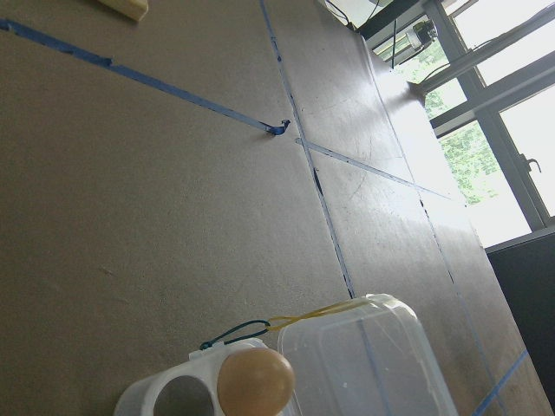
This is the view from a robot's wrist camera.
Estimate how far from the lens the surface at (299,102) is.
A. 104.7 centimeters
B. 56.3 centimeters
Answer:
B
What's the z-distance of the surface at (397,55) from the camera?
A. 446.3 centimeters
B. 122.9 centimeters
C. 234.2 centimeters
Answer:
B
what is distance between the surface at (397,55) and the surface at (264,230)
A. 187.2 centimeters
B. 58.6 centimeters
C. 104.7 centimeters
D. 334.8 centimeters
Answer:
C
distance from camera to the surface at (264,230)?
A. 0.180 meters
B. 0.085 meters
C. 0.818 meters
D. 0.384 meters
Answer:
D
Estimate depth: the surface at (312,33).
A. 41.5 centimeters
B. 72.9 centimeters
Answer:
B
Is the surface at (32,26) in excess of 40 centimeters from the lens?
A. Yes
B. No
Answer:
B
